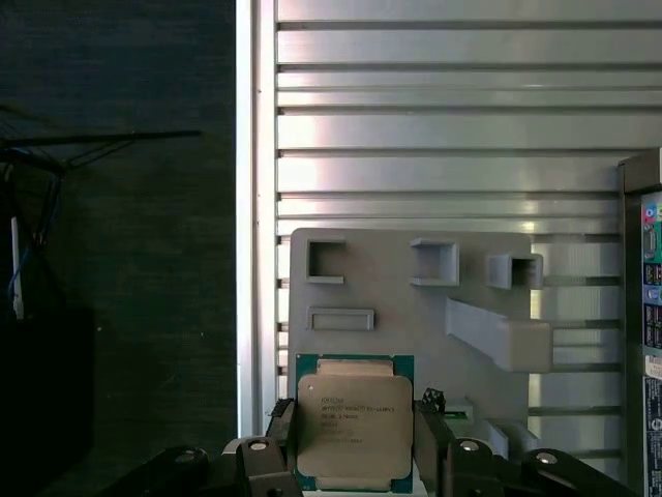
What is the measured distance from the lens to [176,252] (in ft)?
3.983

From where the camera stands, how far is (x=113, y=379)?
1.207m

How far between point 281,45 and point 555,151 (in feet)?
0.901

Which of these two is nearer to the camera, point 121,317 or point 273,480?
point 273,480

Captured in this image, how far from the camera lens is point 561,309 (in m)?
0.375

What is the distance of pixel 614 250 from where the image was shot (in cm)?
37.5

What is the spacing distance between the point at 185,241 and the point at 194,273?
99mm

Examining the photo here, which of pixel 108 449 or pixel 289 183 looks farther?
pixel 108 449

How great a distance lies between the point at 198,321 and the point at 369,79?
1.000m

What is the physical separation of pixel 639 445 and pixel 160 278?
1159 mm

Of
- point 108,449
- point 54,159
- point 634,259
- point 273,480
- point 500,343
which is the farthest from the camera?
point 108,449

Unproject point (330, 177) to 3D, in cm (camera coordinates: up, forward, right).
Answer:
(7.1, 37.9, 0.1)

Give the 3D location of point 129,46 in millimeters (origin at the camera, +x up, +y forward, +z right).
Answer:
(632, 1231, -607)

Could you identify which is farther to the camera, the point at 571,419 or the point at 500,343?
the point at 571,419

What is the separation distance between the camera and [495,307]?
37.0 centimetres

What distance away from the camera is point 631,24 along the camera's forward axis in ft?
1.239

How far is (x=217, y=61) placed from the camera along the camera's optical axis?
1220 millimetres

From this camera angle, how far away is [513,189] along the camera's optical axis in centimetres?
37.7

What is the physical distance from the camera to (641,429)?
14.03 inches

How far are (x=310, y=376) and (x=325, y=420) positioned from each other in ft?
0.057

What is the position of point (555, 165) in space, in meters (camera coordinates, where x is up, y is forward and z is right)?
(0.082, 0.376, 0.209)

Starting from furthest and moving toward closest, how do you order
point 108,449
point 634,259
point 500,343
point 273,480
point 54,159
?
point 108,449 > point 54,159 > point 634,259 > point 500,343 > point 273,480

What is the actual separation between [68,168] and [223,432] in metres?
0.868
